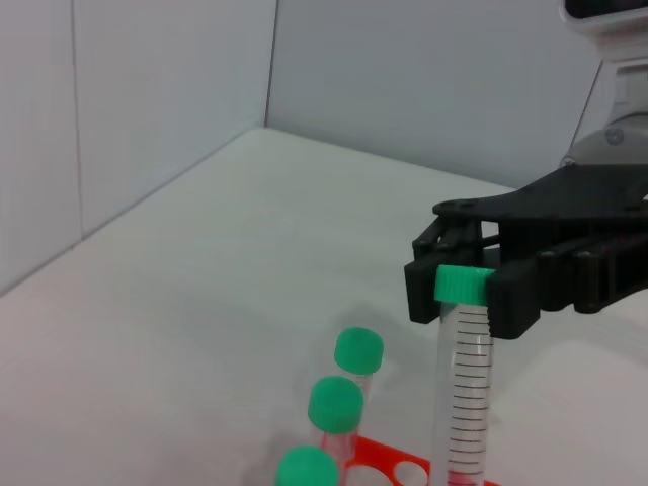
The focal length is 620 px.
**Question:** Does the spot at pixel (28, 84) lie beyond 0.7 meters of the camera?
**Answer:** No.

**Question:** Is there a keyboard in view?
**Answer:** No.

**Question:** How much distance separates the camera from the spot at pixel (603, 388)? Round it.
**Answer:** 0.46 meters.

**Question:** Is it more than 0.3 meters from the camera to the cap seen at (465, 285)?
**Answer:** No.

